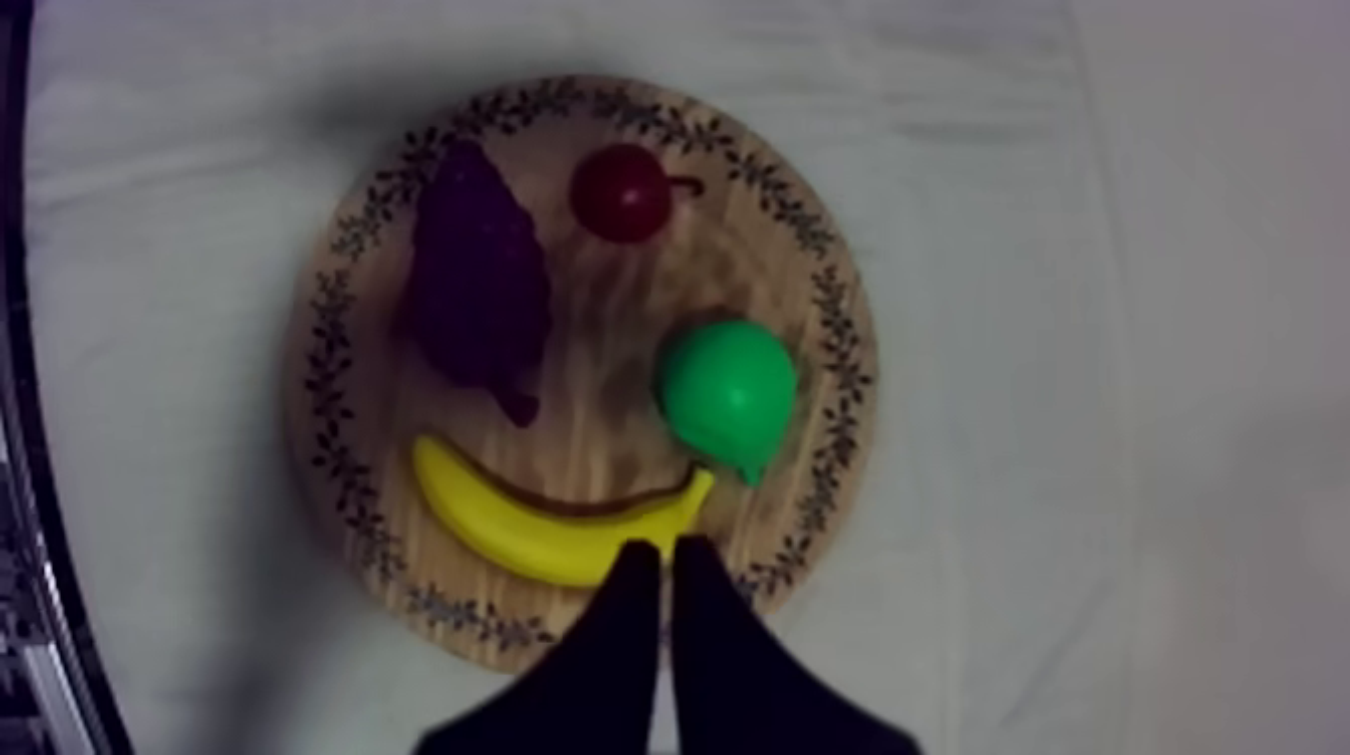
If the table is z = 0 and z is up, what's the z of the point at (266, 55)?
It's 0.0 cm up.

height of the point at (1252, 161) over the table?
It's 10.8 cm up.

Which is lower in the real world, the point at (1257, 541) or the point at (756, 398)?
It's the point at (756, 398).

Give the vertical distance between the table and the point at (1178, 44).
It's 7.1 cm up.

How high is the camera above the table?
The camera is at 37.7 cm.

